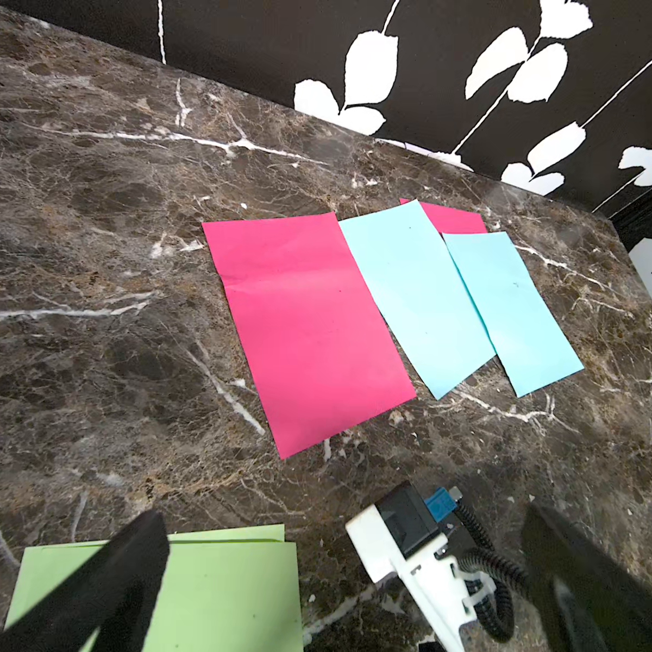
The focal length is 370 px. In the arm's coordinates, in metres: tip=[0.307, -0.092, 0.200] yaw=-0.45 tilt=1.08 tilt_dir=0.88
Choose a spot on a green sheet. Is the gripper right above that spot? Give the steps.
Green sheet: at (228, 596)
Where the gripper would land: (223, 547)
Gap right in the image: about 0.007 m
Gap up in the image: about -0.024 m
Image right, in the arm's axes = (cos(yaw), sin(yaw)) = (cos(-0.45), sin(-0.45)) = (0.900, -0.435)
Image up, in the arm's axes = (-sin(yaw), cos(yaw)) = (0.435, 0.900)
Move = gap right * image right + gap up * image up = 0.007 * (0.900, -0.435) + (-0.024) * (0.435, 0.900) = (-0.004, -0.025) m
Goal = tip + move = (0.307, -0.092) + (-0.004, -0.025) = (0.303, -0.117) m
Length of the move = sqrt((-0.004)^2 + (-0.025)^2) = 0.025 m
Lined up (within 0.02 m)? 0.025 >= 0.02, so no
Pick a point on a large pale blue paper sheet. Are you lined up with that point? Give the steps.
Large pale blue paper sheet: at (399, 250)
Where the gripper would land: (223, 547)
Gap right in the image: about 0.157 m
Gap up in the image: about 0.289 m
Image right, in the arm's axes = (cos(yaw), sin(yaw)) = (cos(-0.45), sin(-0.45)) = (0.900, -0.435)
Image up, in the arm's axes = (-sin(yaw), cos(yaw)) = (0.435, 0.900)
Move = gap right * image right + gap up * image up = 0.157 * (0.900, -0.435) + 0.289 * (0.435, 0.900) = (0.267, 0.192) m
Goal = tip + move = (0.307, -0.092) + (0.267, 0.192) = (0.574, 0.100) m
Length of the move = sqrt(0.267^2 + 0.192^2) = 0.329 m
Lined up (within 0.02 m)? 0.329 >= 0.02, so no
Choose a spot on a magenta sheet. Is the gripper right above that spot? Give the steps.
Magenta sheet: at (330, 376)
Where the gripper would land: (223, 547)
Gap right in the image: about 0.071 m
Gap up in the image: about 0.123 m
Image right, in the arm's axes = (cos(yaw), sin(yaw)) = (cos(-0.45), sin(-0.45)) = (0.900, -0.435)
Image up, in the arm's axes = (-sin(yaw), cos(yaw)) = (0.435, 0.900)
Move = gap right * image right + gap up * image up = 0.071 * (0.900, -0.435) + 0.123 * (0.435, 0.900) = (0.117, 0.080) m
Goal = tip + move = (0.307, -0.092) + (0.117, 0.080) = (0.424, -0.012) m
Length of the move = sqrt(0.117^2 + 0.080^2) = 0.142 m
Lined up (within 0.02 m)? 0.142 >= 0.02, so no
